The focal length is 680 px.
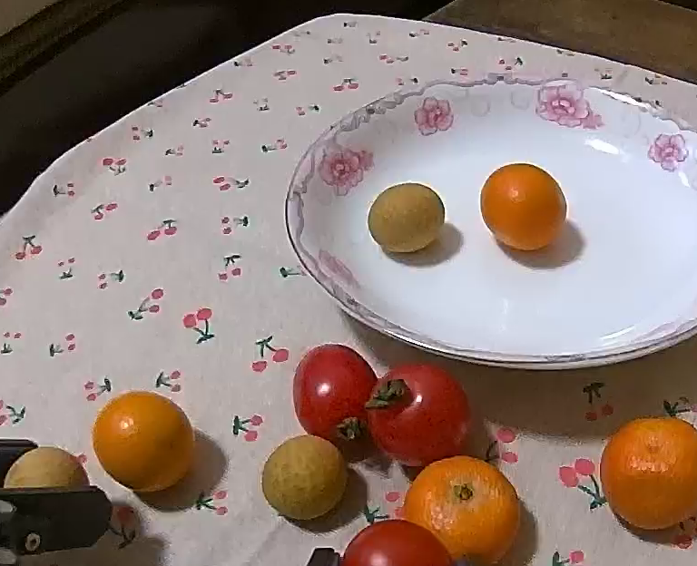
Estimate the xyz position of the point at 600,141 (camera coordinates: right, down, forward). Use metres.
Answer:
(0.117, -0.070, 0.301)

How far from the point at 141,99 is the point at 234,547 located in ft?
1.15

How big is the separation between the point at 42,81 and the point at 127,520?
291mm

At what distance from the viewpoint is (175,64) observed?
46.8 centimetres

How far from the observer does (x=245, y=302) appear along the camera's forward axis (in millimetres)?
273

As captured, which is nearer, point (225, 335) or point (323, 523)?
point (323, 523)

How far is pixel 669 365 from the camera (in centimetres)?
22.1

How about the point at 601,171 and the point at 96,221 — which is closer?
the point at 601,171

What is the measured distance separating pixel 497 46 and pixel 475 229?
0.636ft

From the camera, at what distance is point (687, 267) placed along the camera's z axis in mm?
238

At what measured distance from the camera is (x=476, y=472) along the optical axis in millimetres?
181

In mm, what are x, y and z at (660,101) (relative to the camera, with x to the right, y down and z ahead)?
(170, -108, 342)

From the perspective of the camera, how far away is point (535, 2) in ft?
1.61

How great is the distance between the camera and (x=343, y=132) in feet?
0.98

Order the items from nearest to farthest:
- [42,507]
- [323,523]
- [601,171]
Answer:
[42,507]
[323,523]
[601,171]

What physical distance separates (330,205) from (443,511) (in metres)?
0.14

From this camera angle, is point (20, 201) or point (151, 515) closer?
point (151, 515)

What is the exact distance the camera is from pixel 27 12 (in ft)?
1.20

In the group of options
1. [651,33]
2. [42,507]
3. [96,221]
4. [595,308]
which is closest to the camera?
[42,507]

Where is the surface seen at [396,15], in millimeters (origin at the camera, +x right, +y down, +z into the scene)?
(47, -292, 694)

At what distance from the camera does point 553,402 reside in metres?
0.22

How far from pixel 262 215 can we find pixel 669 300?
0.592 feet
